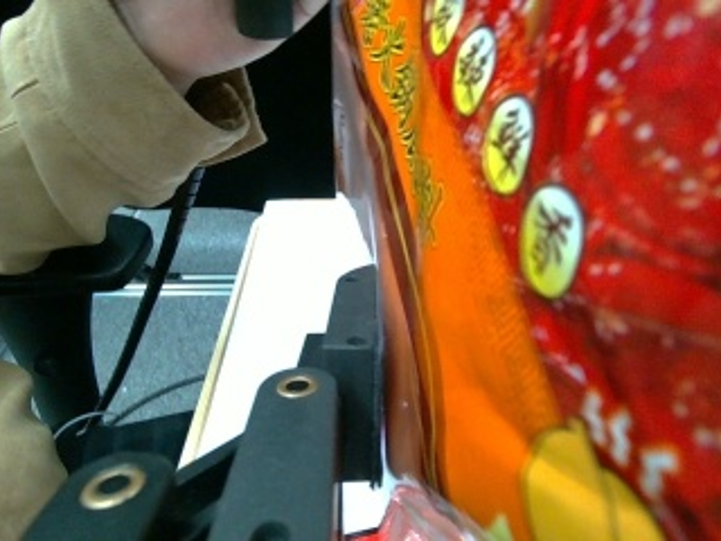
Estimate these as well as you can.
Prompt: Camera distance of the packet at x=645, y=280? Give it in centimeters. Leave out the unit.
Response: 4.5

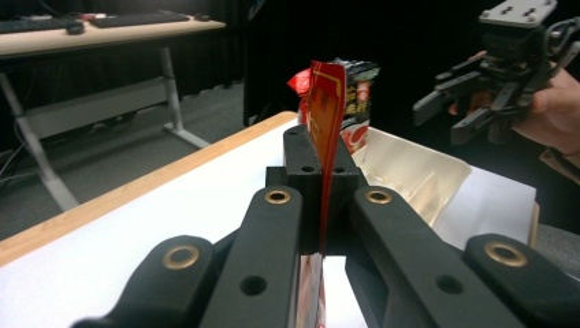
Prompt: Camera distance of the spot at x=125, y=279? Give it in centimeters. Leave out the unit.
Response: 35.3

